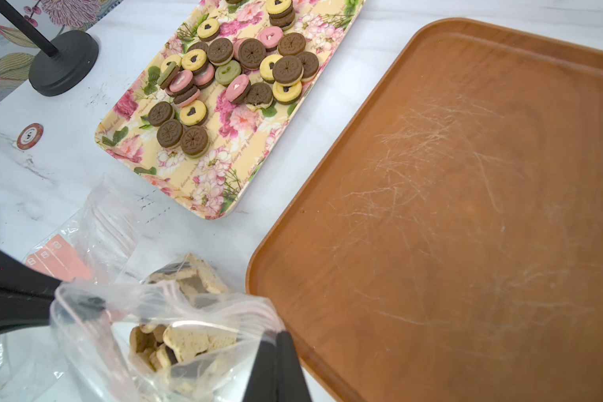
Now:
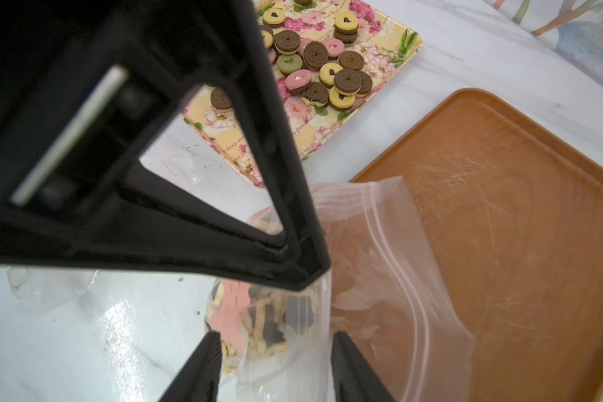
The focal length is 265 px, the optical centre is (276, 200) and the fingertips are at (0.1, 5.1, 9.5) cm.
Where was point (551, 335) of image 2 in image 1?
[595, 308]
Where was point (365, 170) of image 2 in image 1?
[322, 162]
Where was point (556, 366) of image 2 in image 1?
out of view
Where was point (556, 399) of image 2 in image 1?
out of view
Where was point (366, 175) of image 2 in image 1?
[326, 168]
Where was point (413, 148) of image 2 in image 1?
[377, 118]
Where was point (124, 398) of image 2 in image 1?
out of view
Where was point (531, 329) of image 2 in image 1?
[564, 306]
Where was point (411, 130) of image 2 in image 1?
[369, 98]
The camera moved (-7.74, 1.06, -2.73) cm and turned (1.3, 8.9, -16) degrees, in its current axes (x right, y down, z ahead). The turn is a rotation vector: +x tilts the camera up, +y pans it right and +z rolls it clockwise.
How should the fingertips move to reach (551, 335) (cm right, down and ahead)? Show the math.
In image 1: (595, 308)
Lens distortion: small
With the camera's turn undone = (595, 308) rotated by (-1.3, -8.9, 16) degrees = (478, 367)
Disparity in x = 478 - 551 = -73 px
Pixels from centre = 478 - 276 = 202 px
Depth = (focal length * move right - pixels from centre * move ahead) / disparity = (265 * (-7.74) - 202 * (-2.73)) / (-73) = (-2051.1 - (-551.46)) / (-73) = -1499.64 / (-73) = 20.5 cm
Right of the camera ~ 21.3 cm
Down from the camera ~ 9.8 cm
Offset = (right, down, depth) - fingertips = (21.3, 9.8, 20.5) - (0.1, 5.1, 9.5) = (21.2, 4.7, 11.0) cm
Between the fingers? no
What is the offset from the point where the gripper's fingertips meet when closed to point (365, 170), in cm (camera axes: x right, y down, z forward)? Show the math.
In image 1: (322, 162)
Lens distortion: small
With the camera's turn undone = (322, 162) rotated by (-1.3, -8.9, 16) degrees = (288, 177)
Disparity in x = 288 - 365 = -77 px
Pixels from centre = 288 - 276 = 12 px
Depth = (focal length * move right - pixels from centre * move ahead) / disparity = (265 * (-7.74) - 12 * (-2.73)) / (-77) = (-2051.1 - (-32.76)) / (-77) = -2018.34 / (-77) = 26.2 cm
Right of the camera ~ 8.8 cm
Down from the camera ~ -2.8 cm
Offset = (right, down, depth) - fingertips = (8.8, -2.8, 26.2) - (0.1, 5.1, 9.5) = (8.7, -7.9, 16.7) cm
Between the fingers? no
